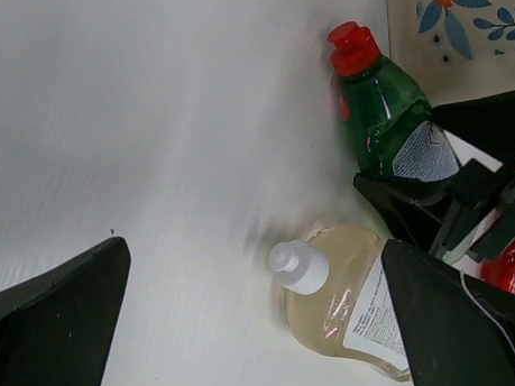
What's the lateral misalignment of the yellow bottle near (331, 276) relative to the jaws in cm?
right: 4.5
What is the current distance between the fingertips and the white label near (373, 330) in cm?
17.8
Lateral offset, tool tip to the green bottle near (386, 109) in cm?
right: 8.2
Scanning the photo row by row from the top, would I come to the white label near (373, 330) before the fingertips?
no
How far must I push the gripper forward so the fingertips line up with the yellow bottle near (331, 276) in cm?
6.4
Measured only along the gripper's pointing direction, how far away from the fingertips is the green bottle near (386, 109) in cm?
15.2
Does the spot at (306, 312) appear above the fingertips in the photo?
no
